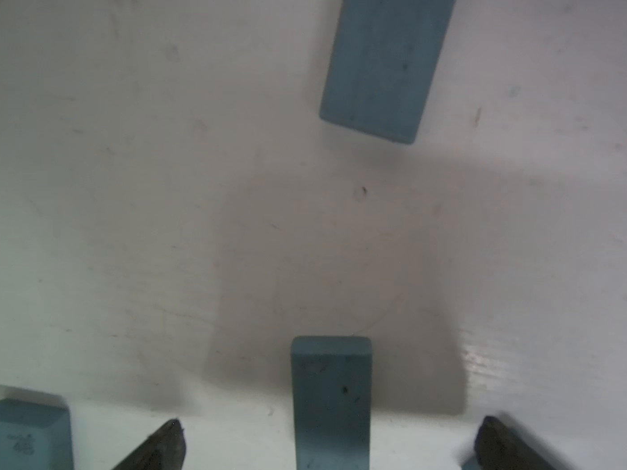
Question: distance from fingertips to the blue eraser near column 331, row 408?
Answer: ~8 millimeters

